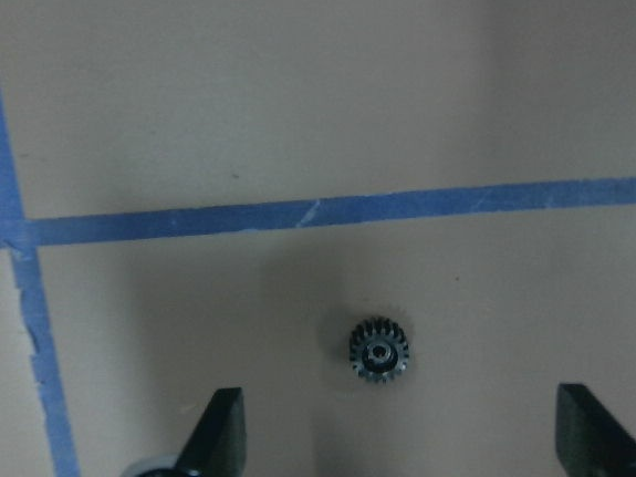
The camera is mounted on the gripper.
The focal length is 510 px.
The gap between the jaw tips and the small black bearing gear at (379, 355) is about 3.2cm.
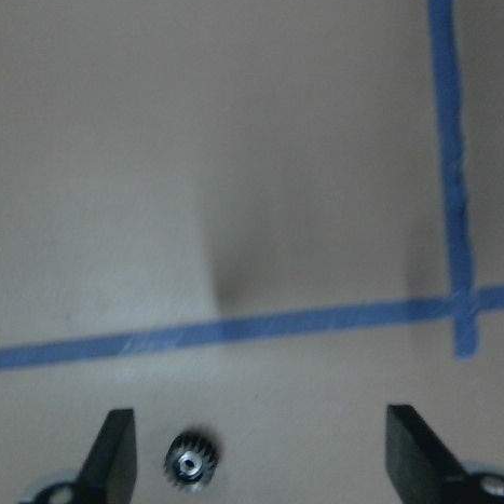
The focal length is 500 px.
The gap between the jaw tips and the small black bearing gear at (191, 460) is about 7.2cm.
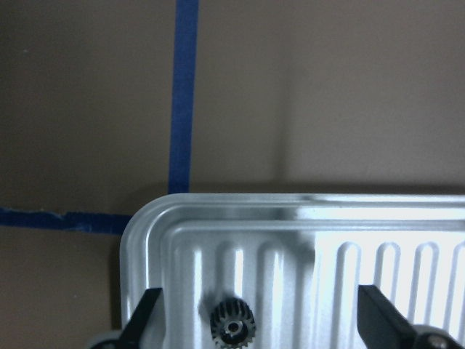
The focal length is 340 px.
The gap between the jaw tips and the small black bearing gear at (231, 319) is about 1.7cm.
